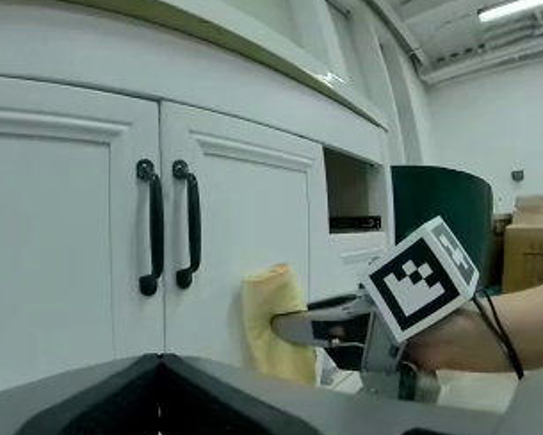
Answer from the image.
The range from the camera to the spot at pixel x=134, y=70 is 21.6 centimetres.
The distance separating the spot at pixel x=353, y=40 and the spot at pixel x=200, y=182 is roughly 320.5 centimetres.
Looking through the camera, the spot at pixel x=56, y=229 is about 15.8 centimetres away.
